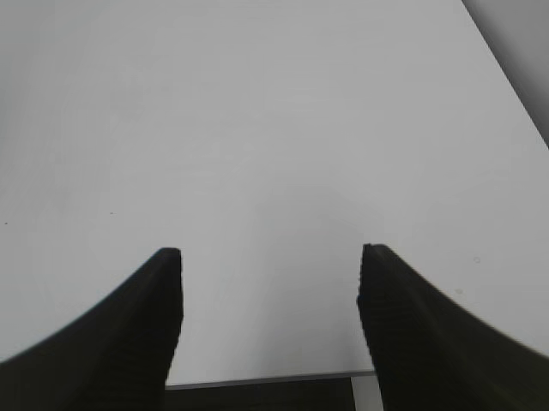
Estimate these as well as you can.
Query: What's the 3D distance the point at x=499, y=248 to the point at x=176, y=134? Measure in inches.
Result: 13.4
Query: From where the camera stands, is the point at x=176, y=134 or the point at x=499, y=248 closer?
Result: point at x=499, y=248
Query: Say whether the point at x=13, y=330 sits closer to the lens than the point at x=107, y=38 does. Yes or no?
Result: Yes.
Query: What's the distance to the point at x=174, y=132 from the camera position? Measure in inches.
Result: 18.2
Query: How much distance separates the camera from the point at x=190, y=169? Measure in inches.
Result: 17.1
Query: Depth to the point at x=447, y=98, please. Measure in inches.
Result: 19.5
